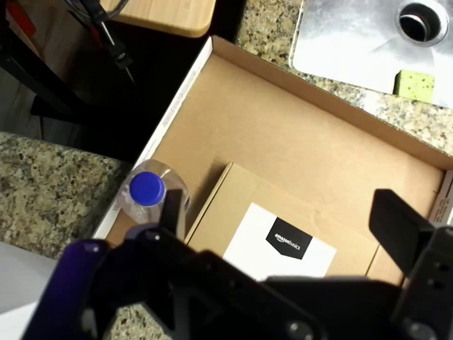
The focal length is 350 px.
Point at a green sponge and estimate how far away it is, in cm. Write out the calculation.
Pixel: (418, 86)
Endpoints: (394, 81), (433, 90)
Size in the image = sqrt((433 - 394)^2 + (90 - 81)^2) = 40 px
True size ≈ 6.0 cm
Distance = focal length * true size / size in the image = 350 * 6.0 / 40 = 52.5 cm
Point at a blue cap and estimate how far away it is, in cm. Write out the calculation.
Pixel: (147, 189)
Endpoints: (129, 189), (165, 189)
Size in the image = 165 - 129 = 36 px
True size ≈ 3.1 cm
Distance = focal length * true size / size in the image = 350 * 3.1 / 36 = 30.1 cm
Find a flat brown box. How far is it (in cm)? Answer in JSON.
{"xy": [217, 217], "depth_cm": 45.3}
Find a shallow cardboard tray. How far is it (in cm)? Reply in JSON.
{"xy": [255, 103], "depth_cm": 51.2}
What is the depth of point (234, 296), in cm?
8.1
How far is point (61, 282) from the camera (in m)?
0.092
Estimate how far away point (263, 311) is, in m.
0.074
